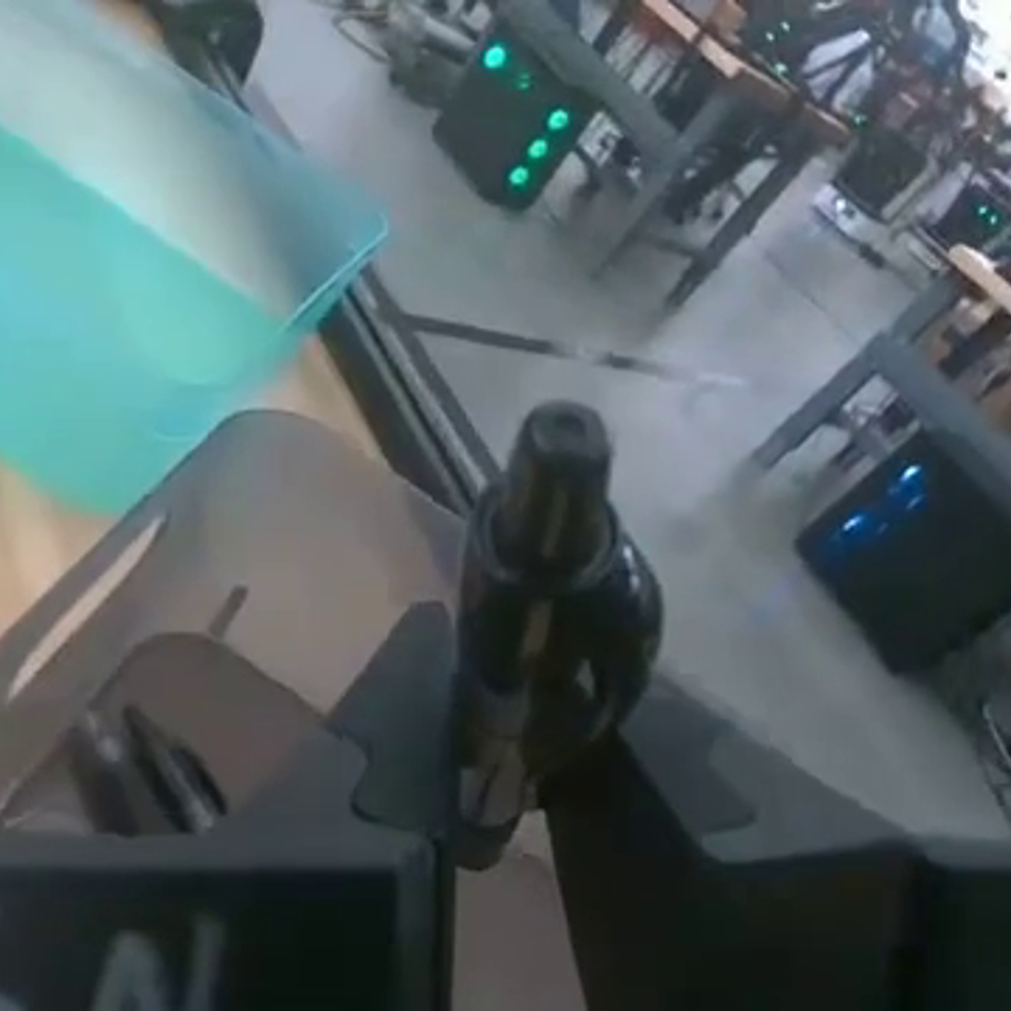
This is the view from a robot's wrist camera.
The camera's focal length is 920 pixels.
how wide the black pen is?
Answer:
0.6 inches
So how far away from us is the black pen in this picture?
Answer:
2.8 inches
